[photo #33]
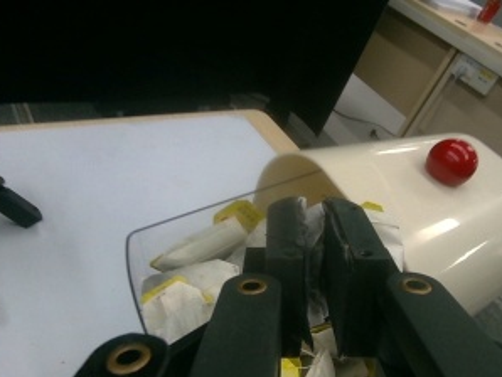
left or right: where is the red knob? right
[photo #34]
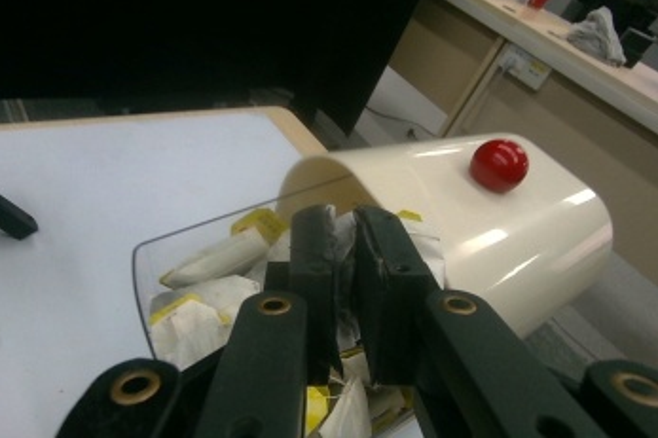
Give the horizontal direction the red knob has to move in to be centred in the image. left
